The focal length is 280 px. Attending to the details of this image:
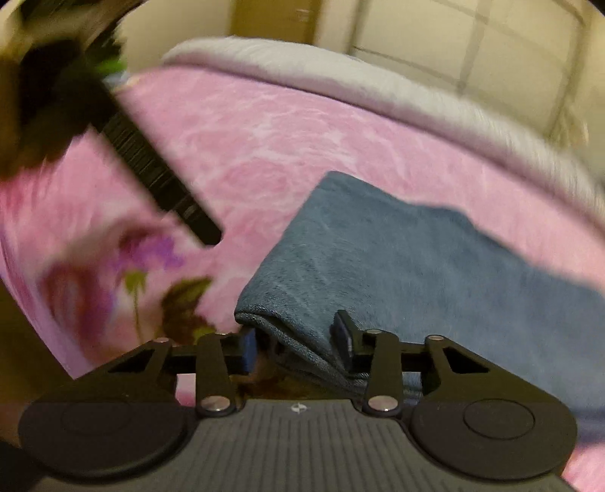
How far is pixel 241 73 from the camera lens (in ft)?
2.908

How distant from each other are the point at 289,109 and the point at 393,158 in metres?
0.283

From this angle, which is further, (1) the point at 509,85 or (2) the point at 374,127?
(1) the point at 509,85

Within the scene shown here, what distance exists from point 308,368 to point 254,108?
0.609 m

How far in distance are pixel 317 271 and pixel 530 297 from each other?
222 mm

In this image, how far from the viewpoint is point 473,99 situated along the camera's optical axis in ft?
5.122

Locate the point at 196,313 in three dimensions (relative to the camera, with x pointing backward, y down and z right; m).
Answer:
(-0.167, 0.036, -0.067)

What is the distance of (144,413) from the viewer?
48mm

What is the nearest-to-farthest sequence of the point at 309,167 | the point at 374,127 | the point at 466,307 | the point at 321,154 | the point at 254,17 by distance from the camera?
the point at 466,307 → the point at 309,167 → the point at 321,154 → the point at 374,127 → the point at 254,17

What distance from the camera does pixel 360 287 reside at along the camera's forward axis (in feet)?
0.555

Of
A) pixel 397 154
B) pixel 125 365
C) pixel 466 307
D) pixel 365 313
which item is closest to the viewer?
pixel 125 365

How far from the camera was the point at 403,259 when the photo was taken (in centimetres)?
21.8

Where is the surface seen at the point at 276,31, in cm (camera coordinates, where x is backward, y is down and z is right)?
(-180.2, -188.0, -20.6)

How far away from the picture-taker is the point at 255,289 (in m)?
0.131

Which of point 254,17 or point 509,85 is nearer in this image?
point 509,85

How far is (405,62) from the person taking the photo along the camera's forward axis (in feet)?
5.340

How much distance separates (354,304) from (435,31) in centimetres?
227.0

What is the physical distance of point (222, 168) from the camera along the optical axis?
12.54 inches

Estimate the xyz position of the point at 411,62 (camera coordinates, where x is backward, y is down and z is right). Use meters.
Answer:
(-1.609, -1.433, 0.810)

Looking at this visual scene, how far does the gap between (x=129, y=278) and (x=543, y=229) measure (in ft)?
2.506

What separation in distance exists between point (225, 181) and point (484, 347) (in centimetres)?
28.9

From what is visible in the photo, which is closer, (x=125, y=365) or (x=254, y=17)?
(x=125, y=365)

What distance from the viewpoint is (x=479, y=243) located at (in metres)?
0.246
